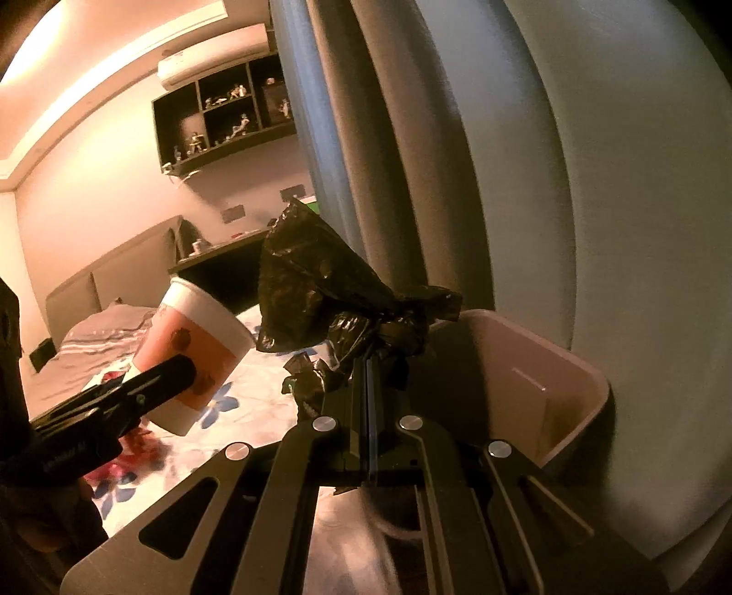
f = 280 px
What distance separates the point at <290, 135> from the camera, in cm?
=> 173.5
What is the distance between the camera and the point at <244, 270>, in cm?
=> 161.5
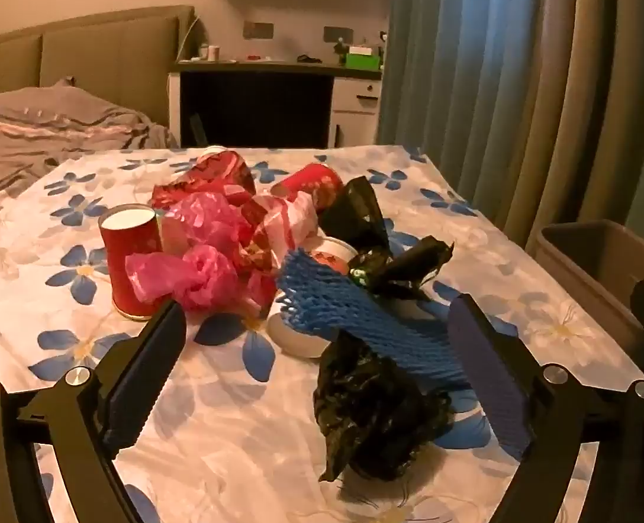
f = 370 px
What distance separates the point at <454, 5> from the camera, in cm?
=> 75.1
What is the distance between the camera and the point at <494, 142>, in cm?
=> 67.1
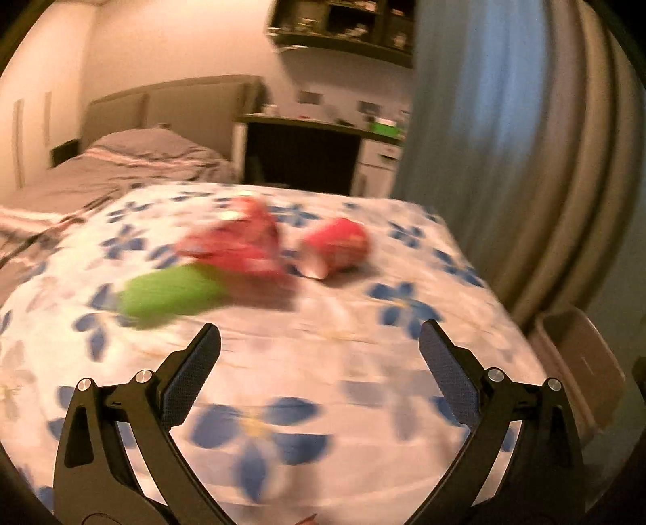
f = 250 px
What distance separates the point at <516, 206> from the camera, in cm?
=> 44.0
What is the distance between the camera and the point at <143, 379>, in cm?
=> 5.9
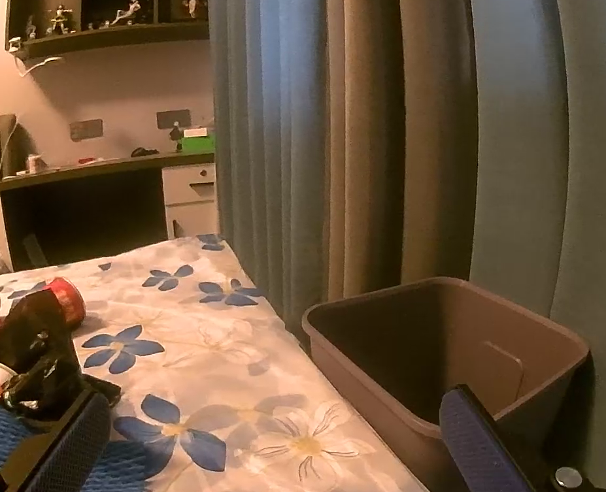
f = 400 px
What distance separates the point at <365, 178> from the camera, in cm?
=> 49.7
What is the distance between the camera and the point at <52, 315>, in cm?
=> 30.9
